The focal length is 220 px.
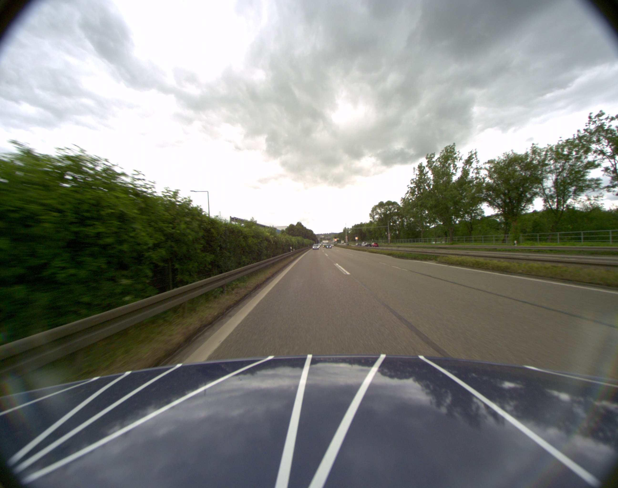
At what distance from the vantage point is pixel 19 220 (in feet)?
8.04

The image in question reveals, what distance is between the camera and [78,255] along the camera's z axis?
3211mm

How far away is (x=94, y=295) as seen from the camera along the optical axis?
3330mm

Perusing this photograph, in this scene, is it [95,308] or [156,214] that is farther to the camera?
[156,214]

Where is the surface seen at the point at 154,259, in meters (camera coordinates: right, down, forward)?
(-3.23, 0.27, 4.50)

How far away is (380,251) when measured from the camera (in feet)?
97.2

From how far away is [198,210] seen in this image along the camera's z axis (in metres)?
6.96

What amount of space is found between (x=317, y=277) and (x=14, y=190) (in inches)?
375

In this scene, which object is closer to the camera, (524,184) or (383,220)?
(524,184)

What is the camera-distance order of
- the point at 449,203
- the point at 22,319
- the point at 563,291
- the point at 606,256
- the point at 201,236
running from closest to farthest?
1. the point at 22,319
2. the point at 201,236
3. the point at 563,291
4. the point at 606,256
5. the point at 449,203

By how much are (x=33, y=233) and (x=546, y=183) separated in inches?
1442

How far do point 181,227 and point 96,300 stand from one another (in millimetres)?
2451

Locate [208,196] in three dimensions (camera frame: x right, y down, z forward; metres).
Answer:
(-11.80, -5.72, 25.15)

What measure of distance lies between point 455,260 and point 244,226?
516 inches

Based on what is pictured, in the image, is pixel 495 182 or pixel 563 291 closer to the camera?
pixel 563 291

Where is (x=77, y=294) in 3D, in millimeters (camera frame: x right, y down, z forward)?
(-3088, 633, 2875)

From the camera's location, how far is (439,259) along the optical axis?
54.5ft

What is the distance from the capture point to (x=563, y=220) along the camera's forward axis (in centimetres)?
2986

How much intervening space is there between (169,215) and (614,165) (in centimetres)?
3857

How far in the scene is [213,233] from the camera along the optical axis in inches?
286

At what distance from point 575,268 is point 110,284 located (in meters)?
13.4

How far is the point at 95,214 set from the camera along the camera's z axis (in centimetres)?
317

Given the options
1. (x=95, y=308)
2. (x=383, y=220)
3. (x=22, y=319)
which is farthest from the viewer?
(x=383, y=220)
